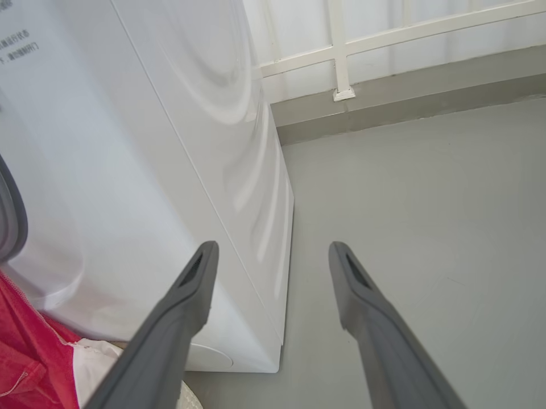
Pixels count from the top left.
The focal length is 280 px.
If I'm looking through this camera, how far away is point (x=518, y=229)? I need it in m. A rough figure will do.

0.51

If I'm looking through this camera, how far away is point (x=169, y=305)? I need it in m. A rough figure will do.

0.08

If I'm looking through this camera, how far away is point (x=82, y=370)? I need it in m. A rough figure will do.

0.31

